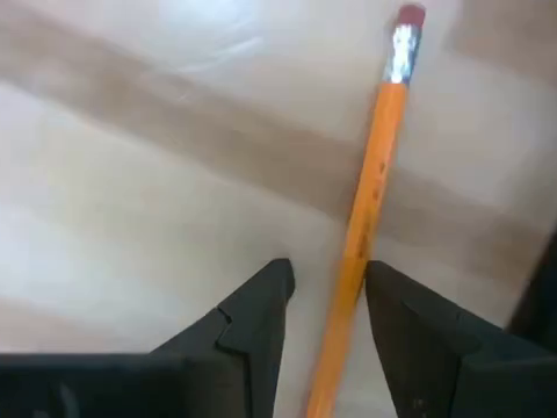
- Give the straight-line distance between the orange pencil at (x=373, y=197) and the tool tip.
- 26 mm
